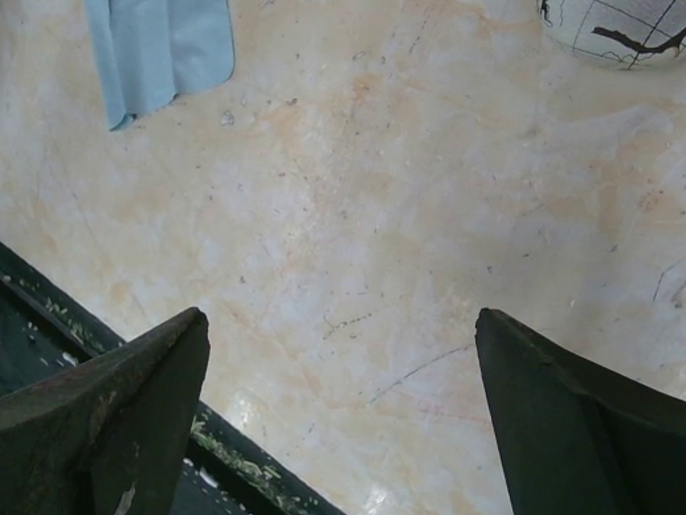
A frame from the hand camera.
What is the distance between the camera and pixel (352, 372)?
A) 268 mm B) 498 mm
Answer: A
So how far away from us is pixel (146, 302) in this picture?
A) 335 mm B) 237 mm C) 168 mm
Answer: A
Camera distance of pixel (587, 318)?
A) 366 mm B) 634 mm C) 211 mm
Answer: C
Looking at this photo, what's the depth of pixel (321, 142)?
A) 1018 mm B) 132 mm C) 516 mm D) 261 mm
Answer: D
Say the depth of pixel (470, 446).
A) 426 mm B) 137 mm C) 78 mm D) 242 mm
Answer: D
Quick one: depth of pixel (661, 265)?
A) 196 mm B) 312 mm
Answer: A
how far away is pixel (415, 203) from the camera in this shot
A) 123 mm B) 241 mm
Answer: B
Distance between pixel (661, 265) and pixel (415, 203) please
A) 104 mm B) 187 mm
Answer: A
